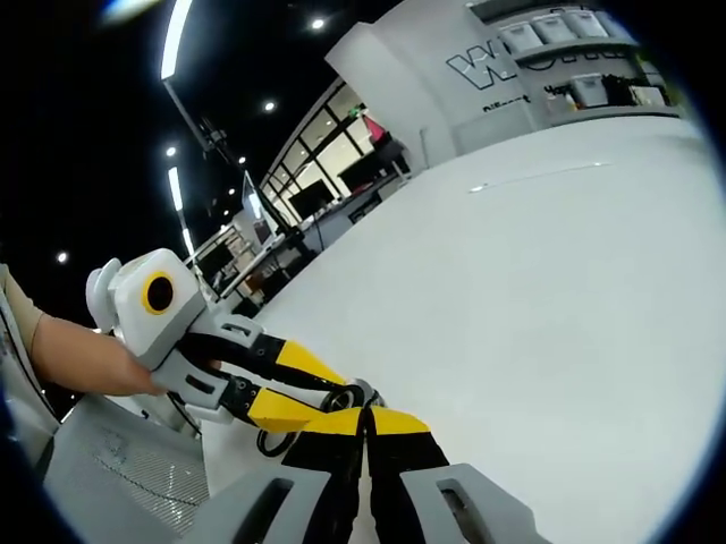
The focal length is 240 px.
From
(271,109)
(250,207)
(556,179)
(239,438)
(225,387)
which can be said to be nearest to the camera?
(225,387)

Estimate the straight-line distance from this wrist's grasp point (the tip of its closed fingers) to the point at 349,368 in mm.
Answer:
69

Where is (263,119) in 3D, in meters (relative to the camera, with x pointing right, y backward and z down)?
(-1.469, -2.591, -2.419)

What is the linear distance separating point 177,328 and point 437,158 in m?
2.183

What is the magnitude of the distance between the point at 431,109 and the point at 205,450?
7.986ft

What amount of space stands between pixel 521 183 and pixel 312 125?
4.004m

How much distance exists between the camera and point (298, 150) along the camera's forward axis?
3.727 m

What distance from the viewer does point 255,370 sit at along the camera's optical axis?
154mm

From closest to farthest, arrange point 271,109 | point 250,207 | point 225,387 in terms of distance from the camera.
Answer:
point 225,387
point 250,207
point 271,109

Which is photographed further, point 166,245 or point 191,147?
point 166,245

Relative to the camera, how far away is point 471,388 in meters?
0.117

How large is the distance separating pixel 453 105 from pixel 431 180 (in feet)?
5.291

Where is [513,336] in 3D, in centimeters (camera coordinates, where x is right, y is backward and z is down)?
(9.1, -12.6, 3.0)

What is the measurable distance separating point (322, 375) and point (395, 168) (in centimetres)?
244.5

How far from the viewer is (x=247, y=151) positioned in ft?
10.156

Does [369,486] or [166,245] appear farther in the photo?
[166,245]

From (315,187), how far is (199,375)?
272.4 centimetres

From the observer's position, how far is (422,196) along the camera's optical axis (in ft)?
1.858

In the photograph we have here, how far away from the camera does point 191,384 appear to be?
0.375ft

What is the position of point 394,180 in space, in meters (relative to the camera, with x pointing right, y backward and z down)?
(0.274, -2.158, -1.040)

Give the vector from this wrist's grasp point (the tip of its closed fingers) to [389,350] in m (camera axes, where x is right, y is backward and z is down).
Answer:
(0.015, -0.059, -0.012)

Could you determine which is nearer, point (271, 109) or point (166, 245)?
point (271, 109)

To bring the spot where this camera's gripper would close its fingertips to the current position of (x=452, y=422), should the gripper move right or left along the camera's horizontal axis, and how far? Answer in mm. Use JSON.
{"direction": "right", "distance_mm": 41}

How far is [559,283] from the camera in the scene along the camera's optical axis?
12.8cm

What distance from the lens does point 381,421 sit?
0.088 meters

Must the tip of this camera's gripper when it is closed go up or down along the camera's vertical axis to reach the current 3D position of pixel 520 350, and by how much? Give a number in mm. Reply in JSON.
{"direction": "up", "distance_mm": 25}

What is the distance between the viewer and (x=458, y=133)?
36.39 inches
